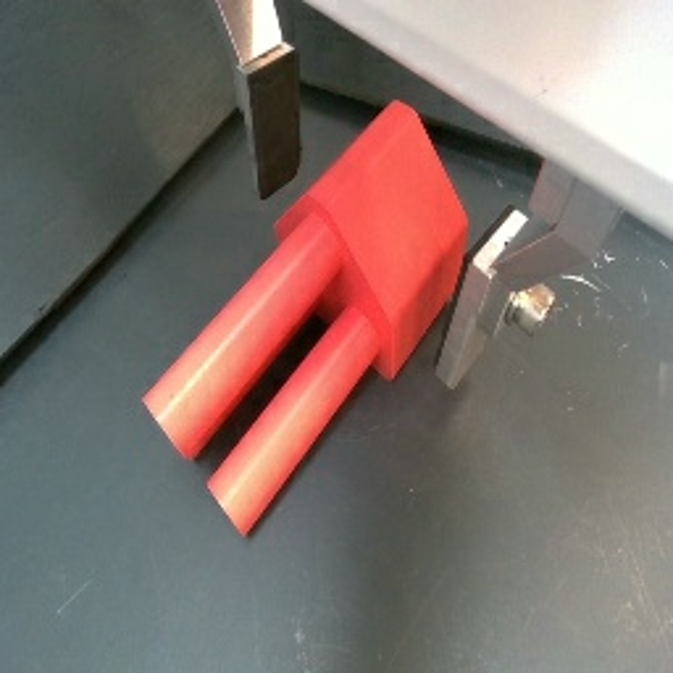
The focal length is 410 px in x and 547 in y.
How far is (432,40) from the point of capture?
0.238 ft

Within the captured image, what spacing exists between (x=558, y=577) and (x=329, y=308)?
9.1 cm

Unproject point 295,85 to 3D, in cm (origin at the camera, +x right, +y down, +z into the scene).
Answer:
(-1.1, -6.5, 13.9)

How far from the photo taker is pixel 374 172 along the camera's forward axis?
4.74 inches

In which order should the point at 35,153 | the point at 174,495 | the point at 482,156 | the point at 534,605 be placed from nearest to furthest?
the point at 534,605 → the point at 174,495 → the point at 35,153 → the point at 482,156

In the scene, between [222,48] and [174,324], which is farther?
[222,48]

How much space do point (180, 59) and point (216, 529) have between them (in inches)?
6.67

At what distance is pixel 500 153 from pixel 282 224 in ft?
0.378

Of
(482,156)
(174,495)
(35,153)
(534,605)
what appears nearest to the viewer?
(534,605)

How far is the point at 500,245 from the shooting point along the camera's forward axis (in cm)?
10.8

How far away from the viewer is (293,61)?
0.437 feet

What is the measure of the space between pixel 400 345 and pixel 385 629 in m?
0.062

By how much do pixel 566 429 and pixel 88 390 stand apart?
0.166 m

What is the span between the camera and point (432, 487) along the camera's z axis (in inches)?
4.92

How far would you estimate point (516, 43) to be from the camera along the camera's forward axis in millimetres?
64

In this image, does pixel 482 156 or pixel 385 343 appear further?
pixel 482 156

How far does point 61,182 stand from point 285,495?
0.132m

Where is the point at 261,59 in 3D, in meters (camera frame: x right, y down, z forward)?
(-0.021, -0.065, 0.127)

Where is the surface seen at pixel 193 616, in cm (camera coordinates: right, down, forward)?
(-3.7, 5.7, 11.3)

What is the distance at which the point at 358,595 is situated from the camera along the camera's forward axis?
0.112 m

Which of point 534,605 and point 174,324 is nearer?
point 534,605

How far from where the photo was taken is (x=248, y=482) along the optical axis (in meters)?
0.113

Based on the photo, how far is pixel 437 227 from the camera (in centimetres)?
12.9
